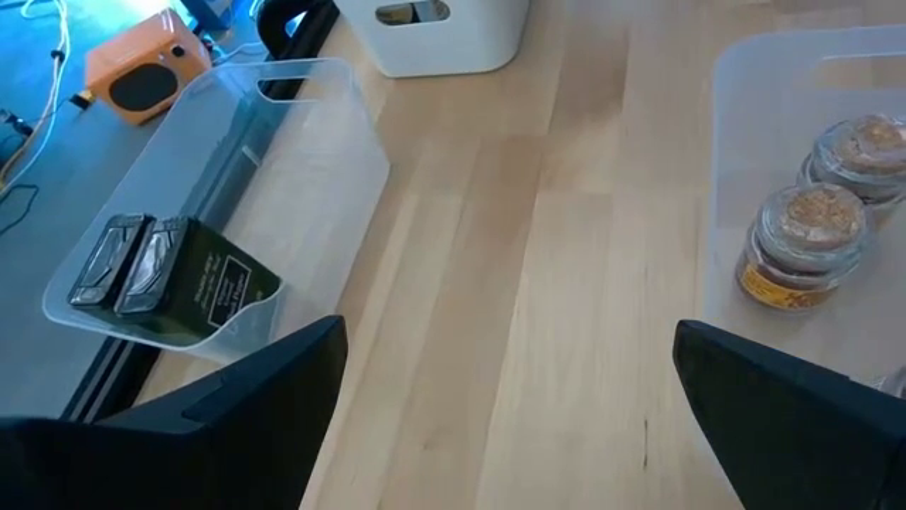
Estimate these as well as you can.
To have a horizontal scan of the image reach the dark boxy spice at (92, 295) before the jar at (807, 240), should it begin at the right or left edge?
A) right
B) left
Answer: B
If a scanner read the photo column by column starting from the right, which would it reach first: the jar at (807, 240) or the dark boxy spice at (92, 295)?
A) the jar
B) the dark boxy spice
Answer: A
